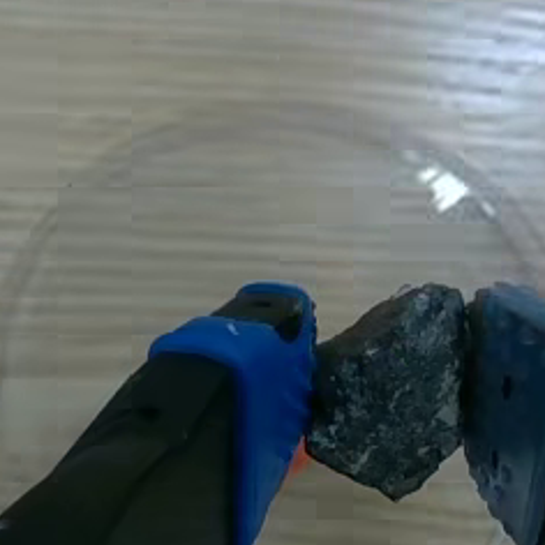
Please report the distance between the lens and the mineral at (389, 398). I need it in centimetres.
13.9 centimetres
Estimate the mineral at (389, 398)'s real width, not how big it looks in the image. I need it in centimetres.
2.2 centimetres
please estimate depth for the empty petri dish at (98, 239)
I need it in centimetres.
15.2 centimetres
